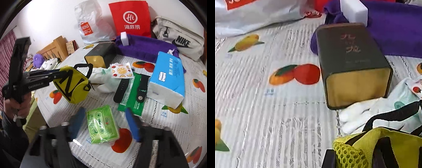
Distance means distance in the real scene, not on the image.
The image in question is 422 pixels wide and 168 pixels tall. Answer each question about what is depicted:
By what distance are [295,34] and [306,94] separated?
0.187m

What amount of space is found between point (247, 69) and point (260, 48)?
2.54 inches

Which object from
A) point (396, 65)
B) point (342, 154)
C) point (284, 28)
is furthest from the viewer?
point (284, 28)

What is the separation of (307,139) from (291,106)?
59 millimetres

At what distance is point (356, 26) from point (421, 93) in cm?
14.0

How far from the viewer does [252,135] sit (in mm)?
223

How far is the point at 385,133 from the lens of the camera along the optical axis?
122 millimetres

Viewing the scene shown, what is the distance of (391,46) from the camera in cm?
30.4

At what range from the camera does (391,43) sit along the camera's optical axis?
0.989ft

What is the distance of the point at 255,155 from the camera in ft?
0.659

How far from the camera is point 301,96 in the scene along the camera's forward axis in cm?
26.2

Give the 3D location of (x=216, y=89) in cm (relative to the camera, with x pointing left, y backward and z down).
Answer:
(18.6, -30.0, 0.3)

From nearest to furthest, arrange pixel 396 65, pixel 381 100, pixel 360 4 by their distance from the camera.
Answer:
pixel 381 100, pixel 396 65, pixel 360 4

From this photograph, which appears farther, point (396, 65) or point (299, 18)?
point (299, 18)

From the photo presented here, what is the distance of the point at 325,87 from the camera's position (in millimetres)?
213

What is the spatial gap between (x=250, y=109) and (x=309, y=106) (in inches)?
3.46

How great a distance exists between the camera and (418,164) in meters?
0.122

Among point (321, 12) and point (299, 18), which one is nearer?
point (299, 18)

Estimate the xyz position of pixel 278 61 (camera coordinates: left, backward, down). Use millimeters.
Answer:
(73, -330, -40)

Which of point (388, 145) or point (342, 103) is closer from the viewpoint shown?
point (388, 145)

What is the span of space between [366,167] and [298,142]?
0.123m

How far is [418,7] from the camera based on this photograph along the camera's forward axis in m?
0.427

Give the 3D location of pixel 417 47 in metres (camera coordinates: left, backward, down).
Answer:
(-0.173, -0.295, -0.071)
